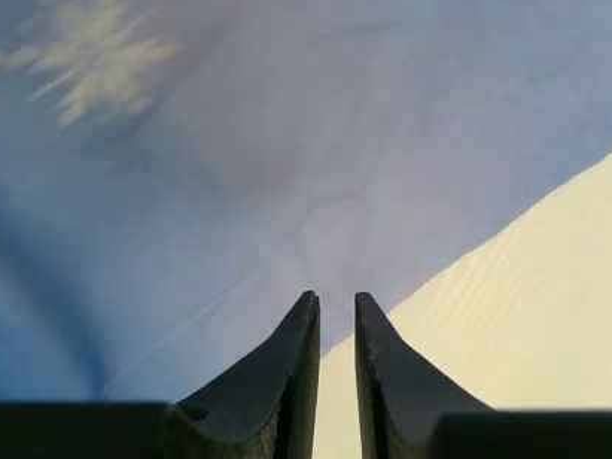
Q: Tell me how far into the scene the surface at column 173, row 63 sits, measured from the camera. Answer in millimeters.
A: 140 mm.
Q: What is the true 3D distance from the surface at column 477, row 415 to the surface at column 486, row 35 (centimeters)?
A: 16.8 cm.
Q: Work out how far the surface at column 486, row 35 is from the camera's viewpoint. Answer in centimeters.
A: 18.0 cm.
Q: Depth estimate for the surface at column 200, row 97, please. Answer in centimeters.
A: 14.8 cm.
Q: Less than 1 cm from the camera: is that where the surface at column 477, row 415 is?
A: No.
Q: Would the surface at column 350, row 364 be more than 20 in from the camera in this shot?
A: No.
